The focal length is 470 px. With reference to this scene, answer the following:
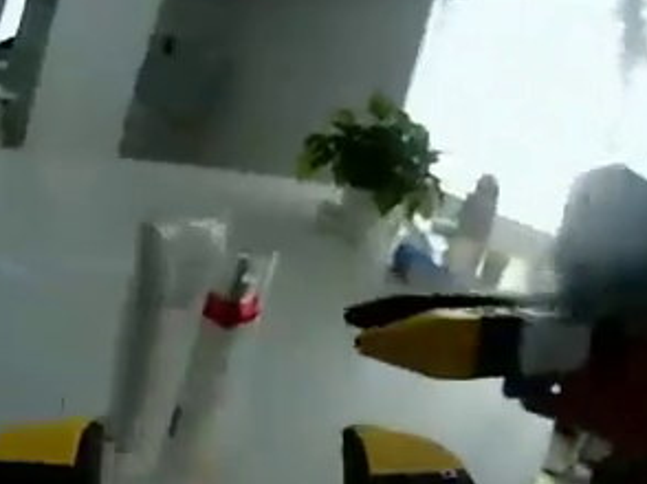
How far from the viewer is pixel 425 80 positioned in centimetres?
236.7

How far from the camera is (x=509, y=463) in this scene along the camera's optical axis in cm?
42.3

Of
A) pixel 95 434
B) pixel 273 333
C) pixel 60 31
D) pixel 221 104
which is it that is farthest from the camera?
pixel 221 104

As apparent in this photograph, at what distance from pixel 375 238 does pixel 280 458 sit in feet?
2.56

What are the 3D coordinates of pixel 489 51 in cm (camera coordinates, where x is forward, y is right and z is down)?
(221.7, 92.1, -96.5)

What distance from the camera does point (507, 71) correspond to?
86.20 inches

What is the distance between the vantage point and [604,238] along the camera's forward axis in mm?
211

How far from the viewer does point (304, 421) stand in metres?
0.42

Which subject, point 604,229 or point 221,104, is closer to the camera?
point 604,229

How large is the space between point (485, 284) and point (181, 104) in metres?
2.50

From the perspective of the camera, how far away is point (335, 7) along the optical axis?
2.42 meters

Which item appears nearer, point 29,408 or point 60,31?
point 29,408

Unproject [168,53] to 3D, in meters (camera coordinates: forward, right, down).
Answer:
(2.932, -1.046, -1.317)

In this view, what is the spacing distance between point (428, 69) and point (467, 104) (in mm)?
288

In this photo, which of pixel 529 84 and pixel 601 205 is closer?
pixel 601 205

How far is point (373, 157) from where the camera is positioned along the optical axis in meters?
1.13

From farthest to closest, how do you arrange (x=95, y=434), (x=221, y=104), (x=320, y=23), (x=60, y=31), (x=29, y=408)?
(x=221, y=104)
(x=320, y=23)
(x=60, y=31)
(x=29, y=408)
(x=95, y=434)

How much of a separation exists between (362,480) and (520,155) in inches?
94.32

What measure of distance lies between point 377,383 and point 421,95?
2123mm

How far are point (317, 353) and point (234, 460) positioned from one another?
25.3 centimetres

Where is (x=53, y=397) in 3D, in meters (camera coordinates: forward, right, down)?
(0.330, -0.219, 0.137)

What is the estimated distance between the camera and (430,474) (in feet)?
0.29

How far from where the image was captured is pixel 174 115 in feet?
9.60
